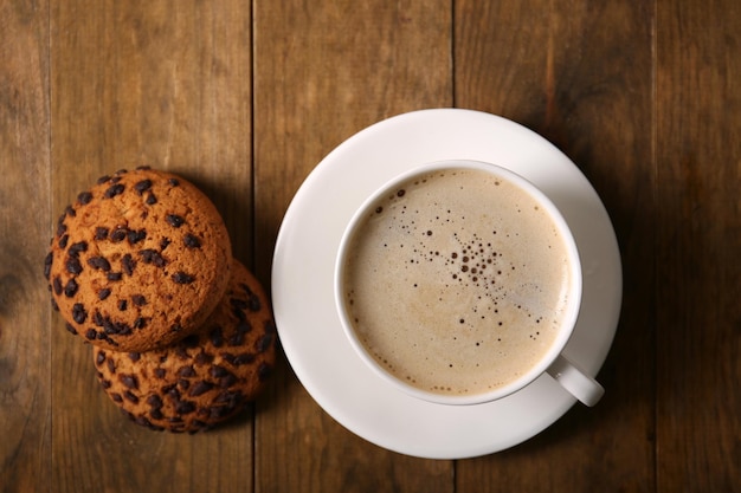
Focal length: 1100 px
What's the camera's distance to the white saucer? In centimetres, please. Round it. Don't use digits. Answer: forty-six centimetres
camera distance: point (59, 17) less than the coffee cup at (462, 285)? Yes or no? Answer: no
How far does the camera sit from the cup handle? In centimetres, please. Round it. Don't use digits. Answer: forty-three centimetres
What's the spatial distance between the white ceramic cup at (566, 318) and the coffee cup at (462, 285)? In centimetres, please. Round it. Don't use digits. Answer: four centimetres
